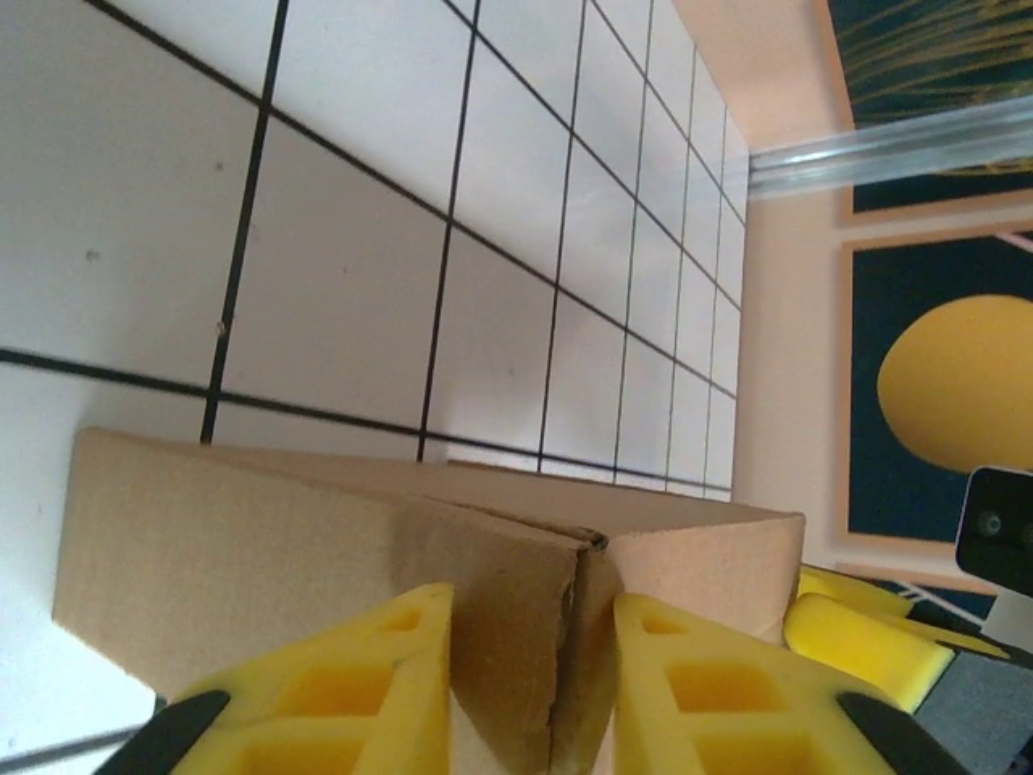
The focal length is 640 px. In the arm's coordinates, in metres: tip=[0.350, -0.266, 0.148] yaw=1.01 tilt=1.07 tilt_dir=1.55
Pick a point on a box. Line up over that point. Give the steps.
Box: pixel (210, 556)
Spot straight below the gripper: (216, 552)
Gap right in the picture ≈ -0.005 m
Gap up in the picture ≈ 0.000 m
Picture right, in the arm's axes = (cos(yaw), sin(yaw)) = (cos(1.01), sin(1.01)) = (0.532, 0.847)
Picture up, in the arm's axes = (-sin(yaw), cos(yaw)) = (-0.847, 0.532)
Move = gap right × picture right + gap up × picture up = -0.005 × (0.532, 0.847) + 0.000 × (-0.847, 0.532) = (-0.003, -0.004) m
Target = tip + move = (0.350, -0.266) + (-0.003, -0.004) = (0.347, -0.270) m
Distance to move = √((-0.003)² + (-0.004)²) = 0.005 m
Lined up before the move (within 0.02 m)? 0.005 < 0.02, so yes
